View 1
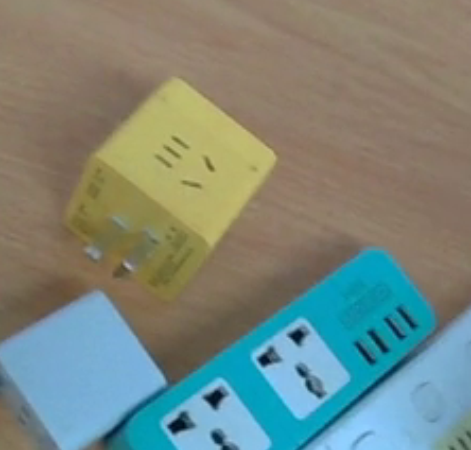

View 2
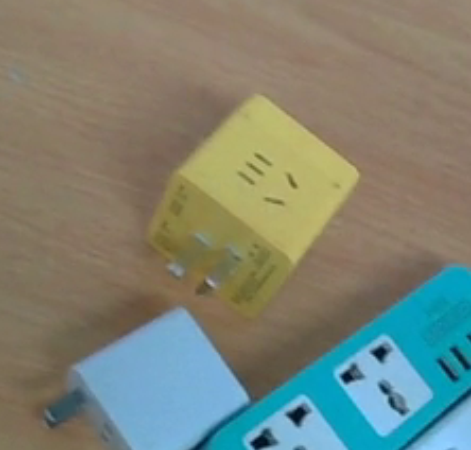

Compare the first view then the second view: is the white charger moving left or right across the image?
Right.
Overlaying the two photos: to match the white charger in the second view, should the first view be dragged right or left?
Right.
